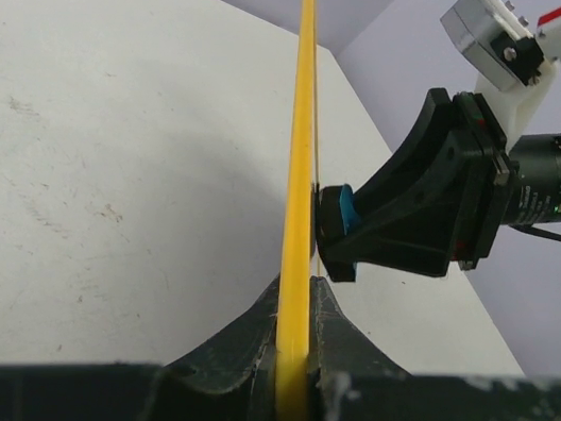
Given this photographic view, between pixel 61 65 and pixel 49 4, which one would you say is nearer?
pixel 61 65

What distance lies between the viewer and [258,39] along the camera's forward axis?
2.295 feet

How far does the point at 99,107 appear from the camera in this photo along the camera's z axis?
1.302 feet

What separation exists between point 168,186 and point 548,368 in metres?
0.671

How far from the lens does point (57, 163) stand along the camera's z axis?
33.8 centimetres

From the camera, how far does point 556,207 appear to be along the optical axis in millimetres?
261

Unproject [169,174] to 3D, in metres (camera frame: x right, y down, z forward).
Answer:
(-0.095, -0.030, 0.407)

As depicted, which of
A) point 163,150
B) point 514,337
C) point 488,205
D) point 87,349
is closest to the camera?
point 488,205

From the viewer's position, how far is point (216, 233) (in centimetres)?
40.5

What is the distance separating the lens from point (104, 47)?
44.6 cm

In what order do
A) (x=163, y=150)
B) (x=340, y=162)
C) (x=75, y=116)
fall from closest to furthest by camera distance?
1. (x=75, y=116)
2. (x=163, y=150)
3. (x=340, y=162)

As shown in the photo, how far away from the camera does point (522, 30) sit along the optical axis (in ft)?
0.674

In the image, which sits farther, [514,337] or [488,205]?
[514,337]

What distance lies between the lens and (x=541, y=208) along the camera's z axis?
0.860ft

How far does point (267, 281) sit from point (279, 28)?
52.8 cm

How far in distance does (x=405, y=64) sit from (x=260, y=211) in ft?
1.725

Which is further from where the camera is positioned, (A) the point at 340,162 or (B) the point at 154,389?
(A) the point at 340,162

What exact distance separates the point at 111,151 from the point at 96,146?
0.012 metres

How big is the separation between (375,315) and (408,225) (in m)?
0.244

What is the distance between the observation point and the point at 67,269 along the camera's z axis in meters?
0.297

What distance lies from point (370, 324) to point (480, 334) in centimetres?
27.7

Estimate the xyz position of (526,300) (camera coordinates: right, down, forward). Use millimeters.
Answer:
(406, 148, 718)

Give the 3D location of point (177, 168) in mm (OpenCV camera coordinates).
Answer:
(-90, -37, 419)
